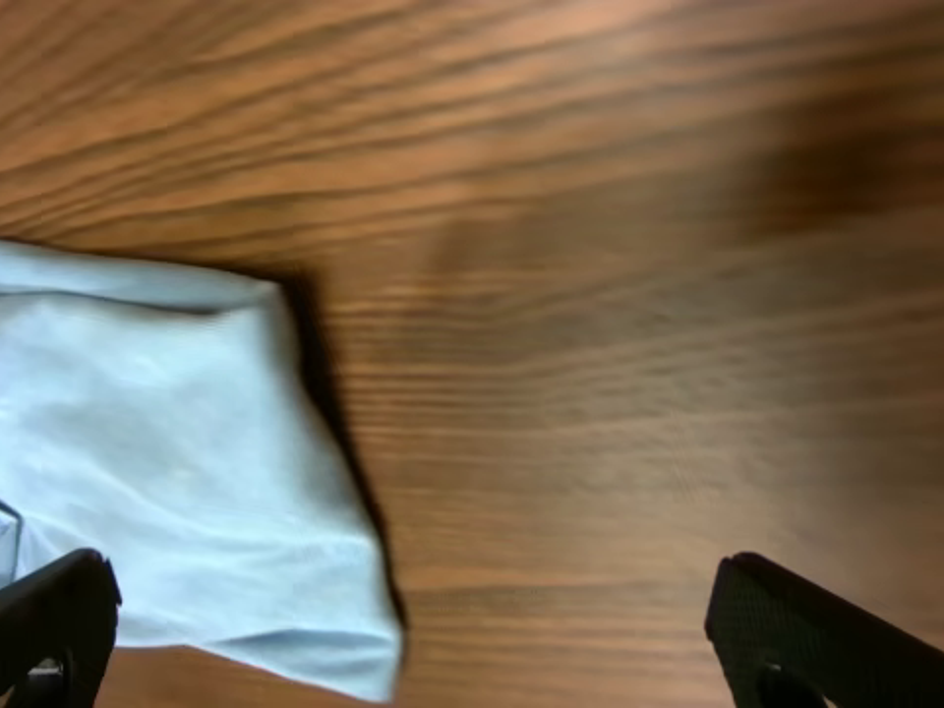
how far do I still have to push forward to be even with the blue fabric at (0, 362)
[mm]
Answer:
127 millimetres.
The gripper must shift which way to line up with the blue fabric at (0, 362), left or right?
Answer:
Left.
